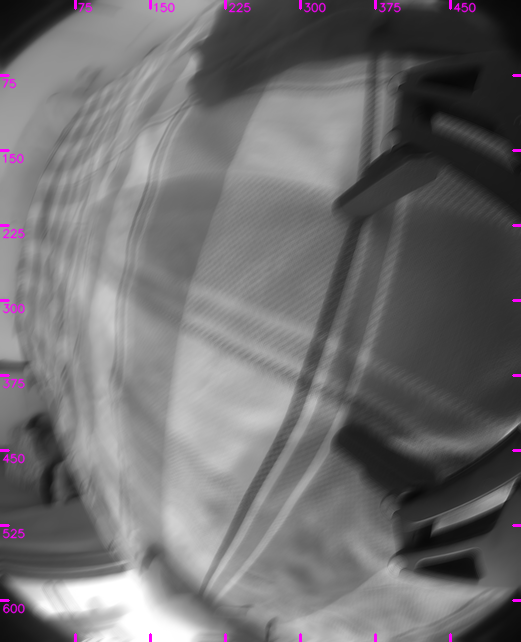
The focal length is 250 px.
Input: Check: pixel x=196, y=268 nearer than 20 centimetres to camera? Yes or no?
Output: yes
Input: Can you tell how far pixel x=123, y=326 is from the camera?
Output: 18.7 centimetres
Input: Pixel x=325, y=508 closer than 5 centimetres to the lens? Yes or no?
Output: no
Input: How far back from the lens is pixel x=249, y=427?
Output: 11.6 centimetres
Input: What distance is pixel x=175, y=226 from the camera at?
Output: 14.4 centimetres
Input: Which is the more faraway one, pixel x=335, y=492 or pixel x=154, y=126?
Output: pixel x=154, y=126
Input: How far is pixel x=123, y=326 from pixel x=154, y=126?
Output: 21.2 centimetres
